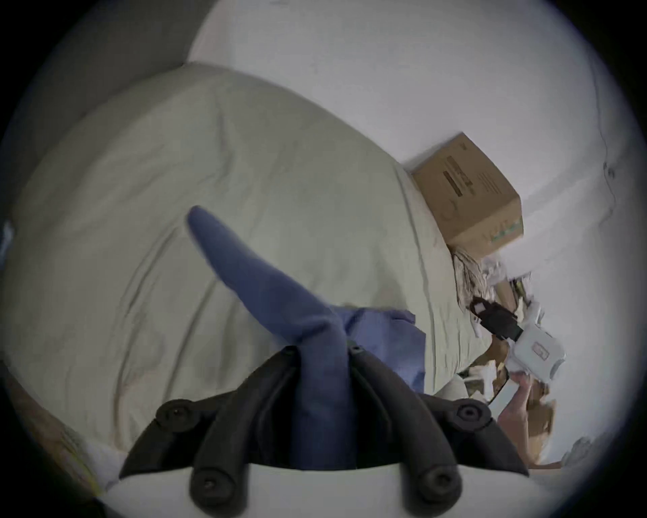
farther object (the spot at pixel column 215, row 126 | the spot at pixel column 378, row 136): The spot at pixel column 378, row 136
3D dist the spot at pixel column 378, row 136 to the spot at pixel column 399, row 233: 29.5 inches
direct distance the spot at pixel column 215, row 126–the spot at pixel column 477, row 250: 54.6 inches
the spot at pixel column 234, row 141 depth value: 12.7 inches
closest between the spot at pixel column 399, row 233 and the spot at pixel column 477, row 250: The spot at pixel column 399, row 233
